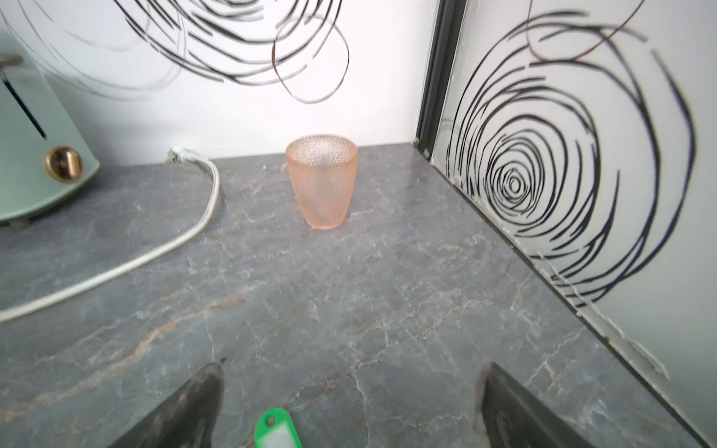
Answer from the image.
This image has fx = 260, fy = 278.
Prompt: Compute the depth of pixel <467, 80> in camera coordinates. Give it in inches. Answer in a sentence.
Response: I'd say 15.9 inches.

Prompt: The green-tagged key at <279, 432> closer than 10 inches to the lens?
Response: yes

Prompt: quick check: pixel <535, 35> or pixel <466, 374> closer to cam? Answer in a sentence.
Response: Pixel <466, 374> sits closer.

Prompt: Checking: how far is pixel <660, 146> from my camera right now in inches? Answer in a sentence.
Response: The camera is 8.5 inches from pixel <660, 146>.

